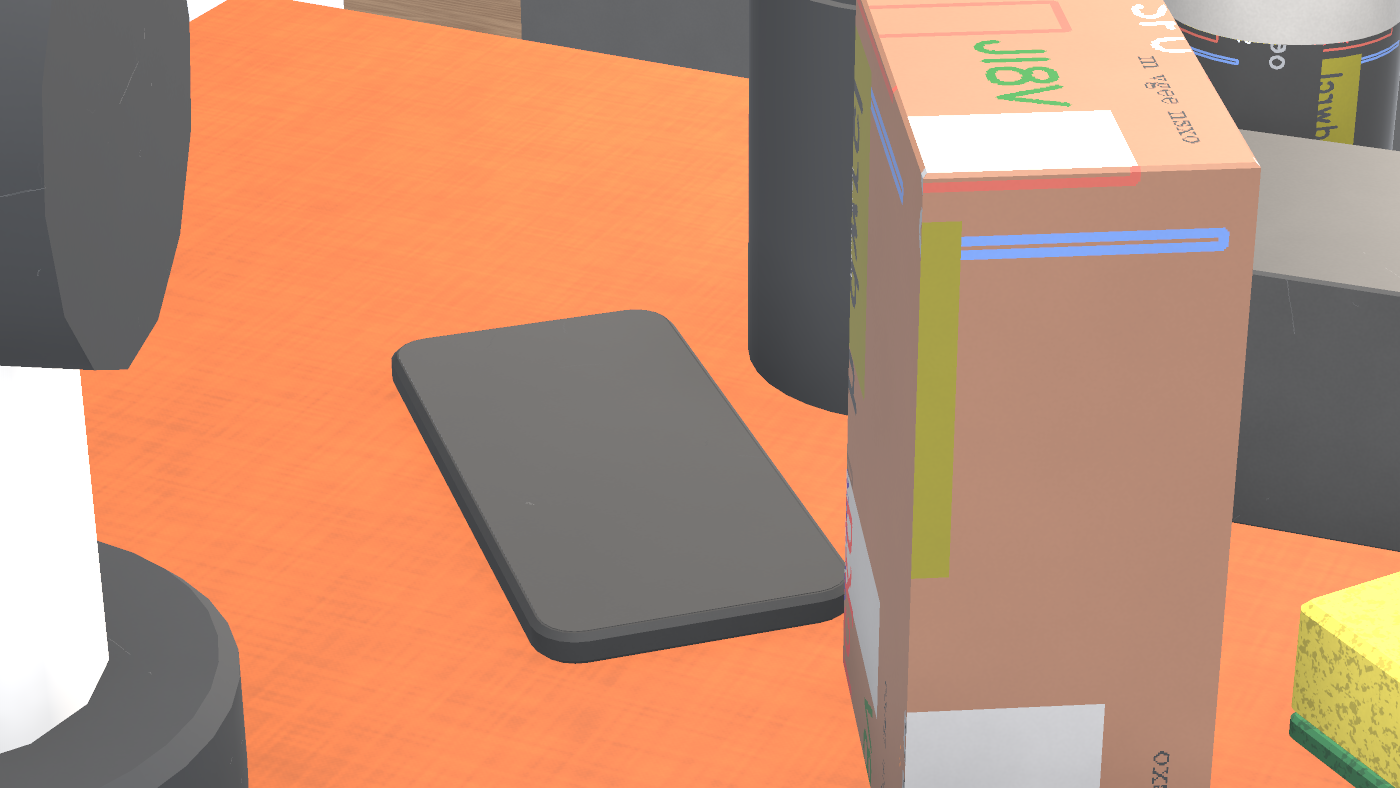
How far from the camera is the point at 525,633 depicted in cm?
73.5

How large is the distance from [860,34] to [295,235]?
0.323 m

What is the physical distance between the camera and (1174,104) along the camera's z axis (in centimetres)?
59.4

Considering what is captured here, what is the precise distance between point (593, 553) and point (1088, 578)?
178mm

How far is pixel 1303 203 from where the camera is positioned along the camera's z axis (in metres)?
0.785

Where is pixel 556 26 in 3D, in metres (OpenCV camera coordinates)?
(-0.059, -0.151, 1.330)

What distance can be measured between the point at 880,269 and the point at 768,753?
121 millimetres

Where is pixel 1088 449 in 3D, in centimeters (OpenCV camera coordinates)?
(7.1, 1.0, 59.3)

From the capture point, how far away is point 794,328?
0.832 m

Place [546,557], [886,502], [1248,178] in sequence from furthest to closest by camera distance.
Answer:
[546,557]
[886,502]
[1248,178]

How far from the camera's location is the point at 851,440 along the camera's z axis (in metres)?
0.692

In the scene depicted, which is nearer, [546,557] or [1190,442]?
[1190,442]

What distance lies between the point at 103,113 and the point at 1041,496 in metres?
0.184

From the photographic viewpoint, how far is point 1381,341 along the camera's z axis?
0.747 m

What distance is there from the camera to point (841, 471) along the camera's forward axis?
0.806 m

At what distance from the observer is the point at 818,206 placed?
811 mm

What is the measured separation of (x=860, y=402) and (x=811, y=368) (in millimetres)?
161

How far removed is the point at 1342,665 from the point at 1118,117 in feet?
0.488

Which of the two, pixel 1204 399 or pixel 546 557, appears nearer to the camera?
pixel 1204 399

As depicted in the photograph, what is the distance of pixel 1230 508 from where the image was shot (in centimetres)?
60.1

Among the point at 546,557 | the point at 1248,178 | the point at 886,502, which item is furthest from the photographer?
the point at 546,557

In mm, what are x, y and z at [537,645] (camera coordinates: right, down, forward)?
(-36, 56, 727)
